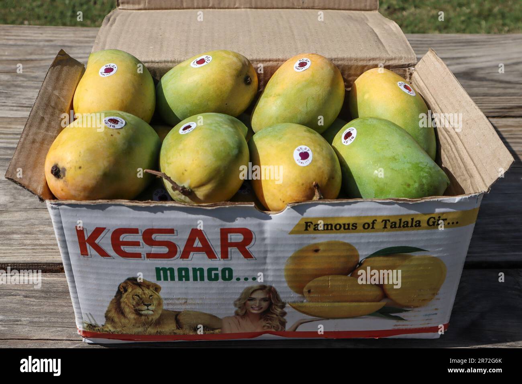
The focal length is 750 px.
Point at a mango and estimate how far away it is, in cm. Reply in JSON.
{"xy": [102, 158], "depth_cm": 58.0}
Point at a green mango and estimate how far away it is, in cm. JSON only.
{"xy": [386, 162], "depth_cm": 60.3}
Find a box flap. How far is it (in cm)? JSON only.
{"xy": [257, 36], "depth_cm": 79.1}
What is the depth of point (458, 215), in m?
0.557
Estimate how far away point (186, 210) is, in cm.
54.1
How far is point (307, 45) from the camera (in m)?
0.775
